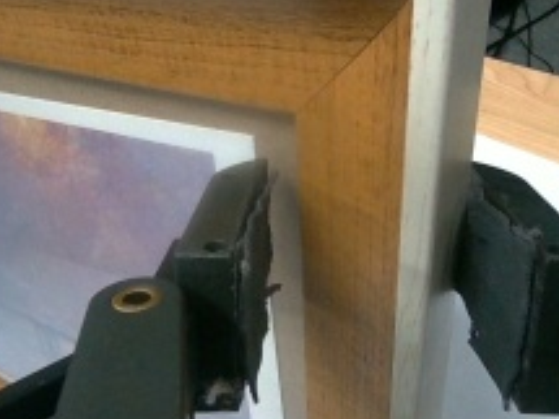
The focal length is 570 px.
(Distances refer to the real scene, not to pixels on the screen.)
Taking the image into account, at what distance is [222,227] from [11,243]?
0.468 feet

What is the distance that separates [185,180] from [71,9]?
41mm

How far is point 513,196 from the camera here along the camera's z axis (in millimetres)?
87

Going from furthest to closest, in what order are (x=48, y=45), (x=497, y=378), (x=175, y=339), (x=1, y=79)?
(x=1, y=79), (x=48, y=45), (x=497, y=378), (x=175, y=339)

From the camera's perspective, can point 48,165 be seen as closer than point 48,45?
No

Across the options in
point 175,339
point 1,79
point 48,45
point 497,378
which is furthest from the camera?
point 1,79

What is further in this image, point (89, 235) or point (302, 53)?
point (89, 235)

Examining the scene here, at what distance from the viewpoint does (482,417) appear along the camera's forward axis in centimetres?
22.3

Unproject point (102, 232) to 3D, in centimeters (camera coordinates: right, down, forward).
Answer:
(-5.0, 0.7, 16.5)

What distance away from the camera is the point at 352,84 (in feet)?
0.268

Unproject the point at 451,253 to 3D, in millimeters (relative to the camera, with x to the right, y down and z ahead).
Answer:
(28, 7, 93)

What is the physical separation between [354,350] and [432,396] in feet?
0.074

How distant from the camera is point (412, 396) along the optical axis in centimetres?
9.7

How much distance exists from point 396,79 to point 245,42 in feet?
0.087

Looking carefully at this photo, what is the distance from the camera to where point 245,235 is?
0.078 meters

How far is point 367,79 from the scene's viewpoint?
80 mm

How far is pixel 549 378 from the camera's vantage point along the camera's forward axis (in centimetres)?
7.6

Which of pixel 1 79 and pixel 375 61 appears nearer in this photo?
pixel 375 61

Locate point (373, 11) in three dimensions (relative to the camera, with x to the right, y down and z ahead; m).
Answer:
(0.013, -0.027, 0.075)

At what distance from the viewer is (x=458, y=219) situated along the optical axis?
0.092 meters

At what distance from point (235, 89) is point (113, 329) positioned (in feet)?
0.153

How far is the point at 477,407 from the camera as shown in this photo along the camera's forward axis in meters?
0.226
